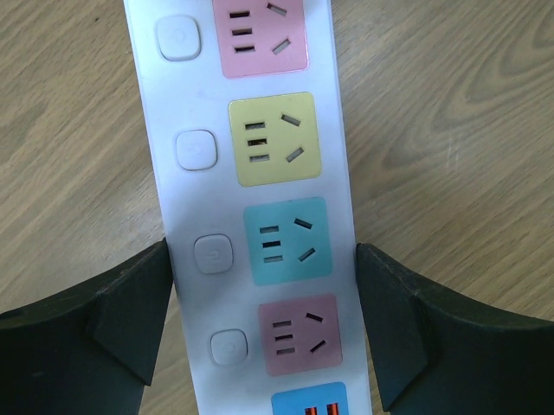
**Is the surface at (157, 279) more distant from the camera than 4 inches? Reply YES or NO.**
YES

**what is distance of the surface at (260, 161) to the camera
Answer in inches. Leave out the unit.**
5.0

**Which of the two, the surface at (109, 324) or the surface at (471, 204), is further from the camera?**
surface at (471, 204)

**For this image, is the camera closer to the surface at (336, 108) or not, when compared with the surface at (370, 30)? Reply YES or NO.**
YES

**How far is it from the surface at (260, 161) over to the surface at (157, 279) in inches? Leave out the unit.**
2.3

